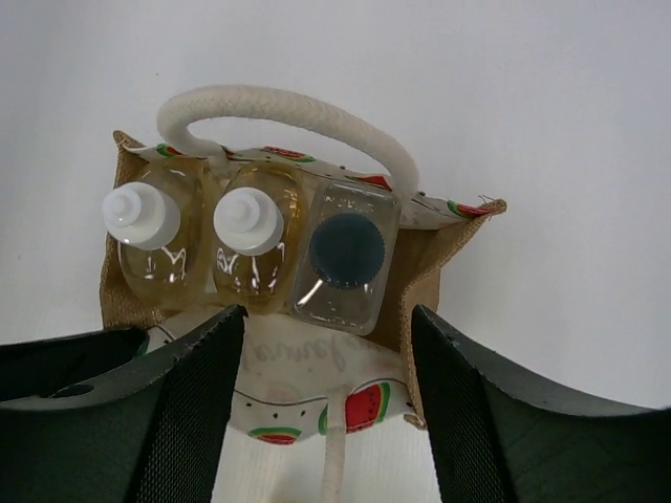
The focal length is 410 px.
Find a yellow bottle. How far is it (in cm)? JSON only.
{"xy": [154, 214], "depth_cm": 19.4}
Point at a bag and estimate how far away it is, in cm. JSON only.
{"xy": [436, 225], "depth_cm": 26.6}
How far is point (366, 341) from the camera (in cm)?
29.3
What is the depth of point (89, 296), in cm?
36.9
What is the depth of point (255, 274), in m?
0.22
